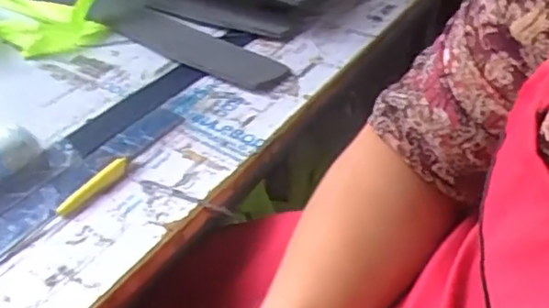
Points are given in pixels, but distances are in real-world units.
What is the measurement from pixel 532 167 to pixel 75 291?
33.5 centimetres

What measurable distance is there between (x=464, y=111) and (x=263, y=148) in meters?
0.276

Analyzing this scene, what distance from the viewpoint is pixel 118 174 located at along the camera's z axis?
1.695 ft

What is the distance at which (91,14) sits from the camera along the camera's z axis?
2.485ft

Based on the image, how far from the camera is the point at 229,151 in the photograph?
0.554 metres

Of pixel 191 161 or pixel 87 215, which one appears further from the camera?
pixel 191 161

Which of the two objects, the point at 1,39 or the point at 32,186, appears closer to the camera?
the point at 32,186

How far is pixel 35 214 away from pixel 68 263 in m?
0.062

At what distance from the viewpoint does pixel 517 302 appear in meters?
0.201

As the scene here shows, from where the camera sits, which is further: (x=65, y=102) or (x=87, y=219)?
(x=65, y=102)

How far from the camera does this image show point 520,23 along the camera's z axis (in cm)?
25.5

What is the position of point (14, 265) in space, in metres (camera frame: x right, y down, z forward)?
(-0.194, 0.083, 0.437)

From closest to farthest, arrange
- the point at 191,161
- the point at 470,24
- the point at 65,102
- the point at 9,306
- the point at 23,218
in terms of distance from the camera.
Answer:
the point at 470,24 < the point at 9,306 < the point at 23,218 < the point at 191,161 < the point at 65,102

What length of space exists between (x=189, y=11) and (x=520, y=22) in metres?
0.558

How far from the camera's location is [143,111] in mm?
598

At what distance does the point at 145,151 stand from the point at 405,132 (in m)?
0.285

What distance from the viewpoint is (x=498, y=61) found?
0.272 m

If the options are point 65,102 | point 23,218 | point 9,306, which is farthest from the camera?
point 65,102

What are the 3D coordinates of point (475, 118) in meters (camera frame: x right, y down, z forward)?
(0.104, -0.018, 0.302)

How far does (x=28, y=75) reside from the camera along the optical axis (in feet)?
2.153

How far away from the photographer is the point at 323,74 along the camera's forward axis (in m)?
0.659

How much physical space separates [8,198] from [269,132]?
0.798 feet

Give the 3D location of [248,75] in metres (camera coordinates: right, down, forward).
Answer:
(-0.029, -0.086, 0.643)
